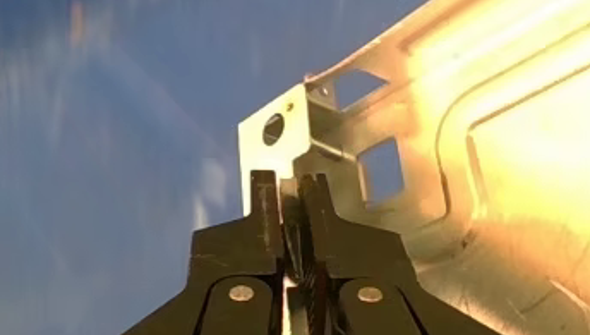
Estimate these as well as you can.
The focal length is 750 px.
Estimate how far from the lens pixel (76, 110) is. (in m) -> 0.362 meters
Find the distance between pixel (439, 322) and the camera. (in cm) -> 11.9 centimeters
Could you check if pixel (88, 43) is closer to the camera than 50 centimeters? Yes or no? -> yes
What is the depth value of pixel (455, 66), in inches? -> 8.0 inches
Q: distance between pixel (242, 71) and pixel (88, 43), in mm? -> 100 millimeters
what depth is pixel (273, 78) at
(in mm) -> 348 millimeters
